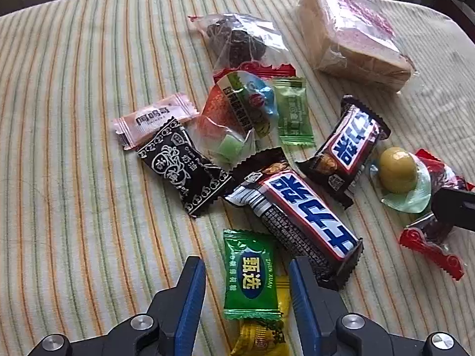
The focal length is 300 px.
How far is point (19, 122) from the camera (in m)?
0.146
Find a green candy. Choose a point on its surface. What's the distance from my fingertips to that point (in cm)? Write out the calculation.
Where the fingertips would meet: pixel (247, 267), depth ≈ 13.1 cm
Green candy: pixel (249, 254), depth ≈ 13.8 cm
Ahead = object depth - fingertip depth = 13.8 - 13.1 = 0.7 cm
Right of the fingertips ≈ 0.1 cm
Down from the fingertips ≈ -0.4 cm
Straight-line distance = √(ahead² + right² + down²) = √(0.7² + 0.1² + (-0.4)²) = 0.8 cm
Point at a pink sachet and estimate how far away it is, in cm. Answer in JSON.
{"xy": [139, 125], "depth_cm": 15.9}
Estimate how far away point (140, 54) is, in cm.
18.6
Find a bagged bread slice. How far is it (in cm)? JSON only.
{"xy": [350, 40], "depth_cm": 18.3}
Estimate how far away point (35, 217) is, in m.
0.129
